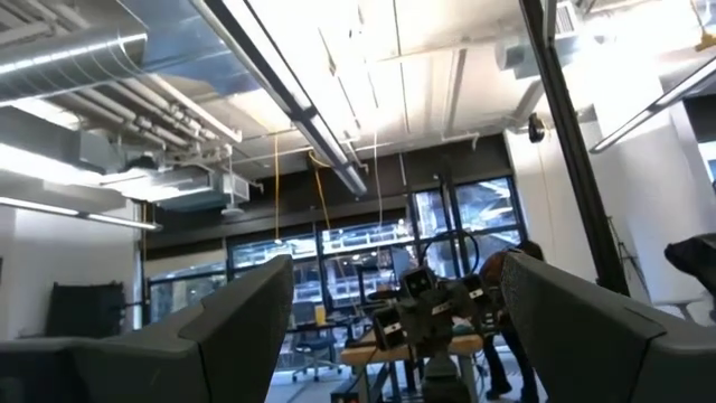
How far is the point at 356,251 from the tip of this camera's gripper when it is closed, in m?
4.982

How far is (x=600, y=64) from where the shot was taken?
3.855 m

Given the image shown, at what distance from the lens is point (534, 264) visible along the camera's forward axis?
9.3 cm

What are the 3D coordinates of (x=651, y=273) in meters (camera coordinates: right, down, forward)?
(2.975, 0.699, 3.674)

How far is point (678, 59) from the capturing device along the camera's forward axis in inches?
142.52

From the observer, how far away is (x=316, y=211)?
5.352 metres

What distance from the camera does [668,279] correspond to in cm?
352.4

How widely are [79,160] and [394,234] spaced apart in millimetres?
3635

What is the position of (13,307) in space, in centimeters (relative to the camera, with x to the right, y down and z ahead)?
(-330.7, 96.8, 341.7)

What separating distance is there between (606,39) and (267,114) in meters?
3.451

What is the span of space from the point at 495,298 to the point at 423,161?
16.148 feet

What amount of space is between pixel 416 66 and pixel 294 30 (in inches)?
52.76

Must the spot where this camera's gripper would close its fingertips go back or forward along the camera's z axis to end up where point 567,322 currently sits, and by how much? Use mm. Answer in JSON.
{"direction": "back", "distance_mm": 34}

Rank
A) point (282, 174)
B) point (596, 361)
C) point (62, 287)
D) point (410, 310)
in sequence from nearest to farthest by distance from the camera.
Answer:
1. point (596, 361)
2. point (410, 310)
3. point (62, 287)
4. point (282, 174)

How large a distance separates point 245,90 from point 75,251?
3124 millimetres

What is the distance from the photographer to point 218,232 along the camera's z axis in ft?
17.643

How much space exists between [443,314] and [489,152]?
5143 millimetres

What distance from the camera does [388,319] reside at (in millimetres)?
557

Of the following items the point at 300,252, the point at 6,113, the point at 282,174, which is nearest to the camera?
the point at 6,113

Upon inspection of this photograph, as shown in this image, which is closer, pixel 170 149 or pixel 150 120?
pixel 150 120

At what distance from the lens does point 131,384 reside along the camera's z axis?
0.044 meters

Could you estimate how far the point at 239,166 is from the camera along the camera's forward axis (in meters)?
4.977

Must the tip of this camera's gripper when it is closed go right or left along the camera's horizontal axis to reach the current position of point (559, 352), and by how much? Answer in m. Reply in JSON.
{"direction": "right", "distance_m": 0.033}

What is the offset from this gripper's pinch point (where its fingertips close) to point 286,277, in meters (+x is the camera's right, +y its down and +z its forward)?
(-0.030, 0.000, -0.011)

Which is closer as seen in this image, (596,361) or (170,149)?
(596,361)

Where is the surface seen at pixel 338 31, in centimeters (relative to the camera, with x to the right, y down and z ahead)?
(-19.4, -146.0, 303.8)
